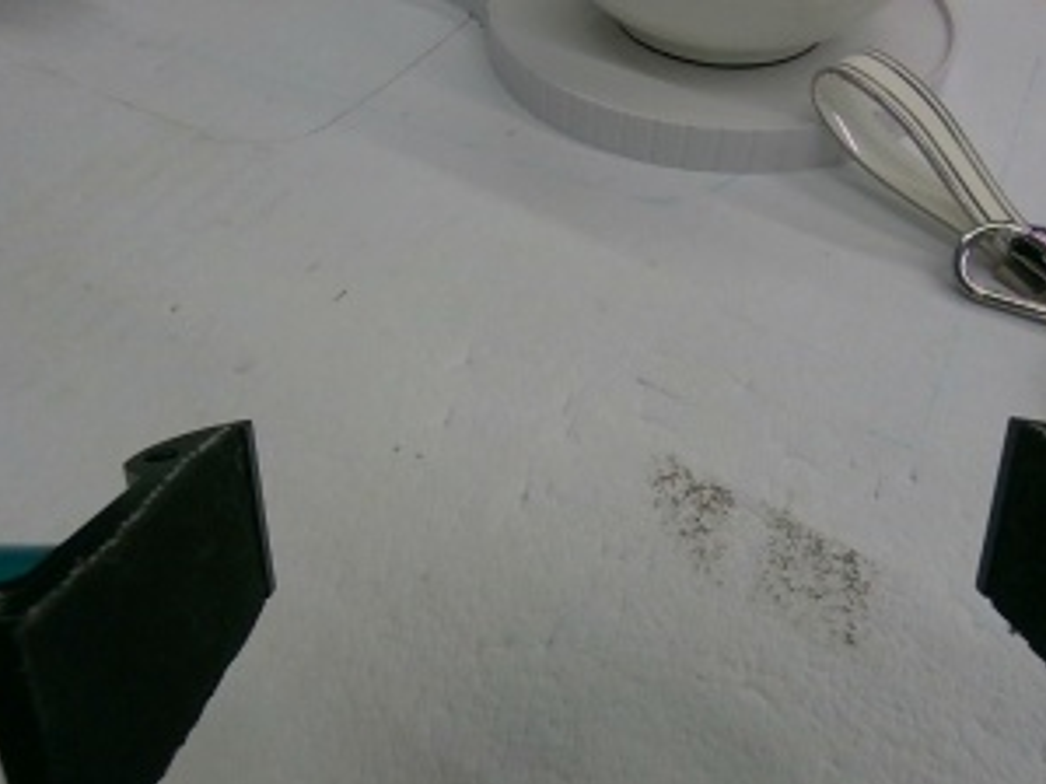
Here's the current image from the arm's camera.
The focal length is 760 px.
What is the maximum extent of the white strap located at (879, 106)?
=> approximately 2.4 inches
If I'm looking through this camera, how far away is the white strap located at (879, 106)?
=> approximately 8.9 inches
